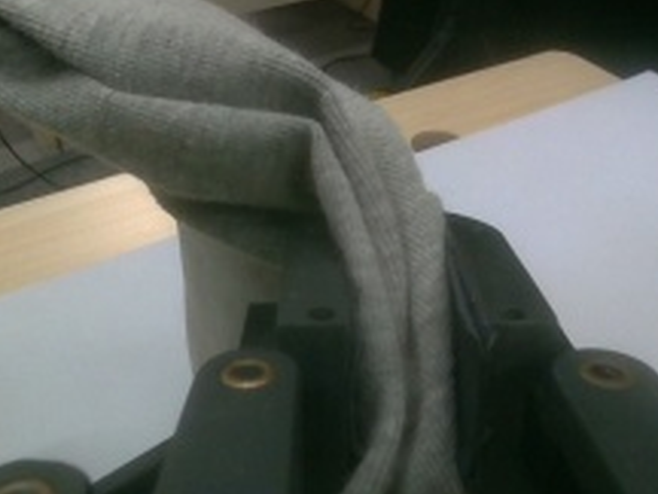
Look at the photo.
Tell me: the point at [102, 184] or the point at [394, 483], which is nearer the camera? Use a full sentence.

Looking at the point at [102, 184] and the point at [394, 483], the camera sits closer to the point at [394, 483].

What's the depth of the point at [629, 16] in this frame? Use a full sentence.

The estimated depth of the point at [629, 16] from the camera is 117.9 centimeters.

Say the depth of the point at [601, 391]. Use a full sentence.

Measured from the camera, the point at [601, 391] is 6.8 centimeters away.

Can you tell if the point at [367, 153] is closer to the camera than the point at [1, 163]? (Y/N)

Y

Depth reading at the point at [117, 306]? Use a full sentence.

The z-distance from the camera to the point at [117, 306] is 36.1 centimeters.

